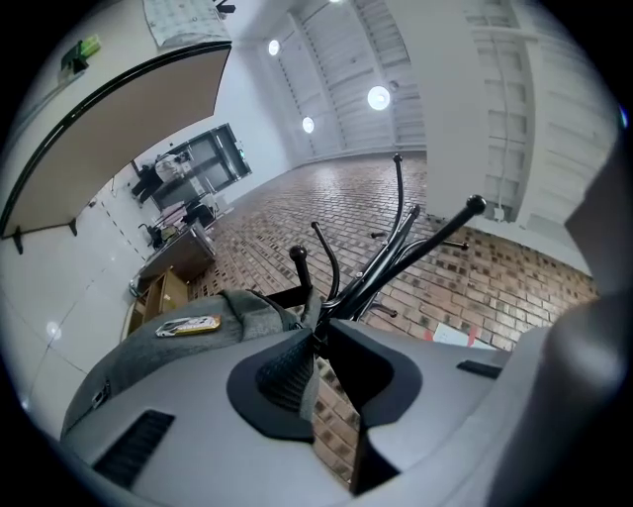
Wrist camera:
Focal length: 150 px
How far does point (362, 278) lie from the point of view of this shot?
228 mm
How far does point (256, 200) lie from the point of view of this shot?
2964 mm
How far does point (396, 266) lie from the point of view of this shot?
177 mm
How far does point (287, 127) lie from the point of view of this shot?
3760 mm
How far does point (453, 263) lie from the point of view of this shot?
634 mm
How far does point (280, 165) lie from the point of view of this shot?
4155 mm
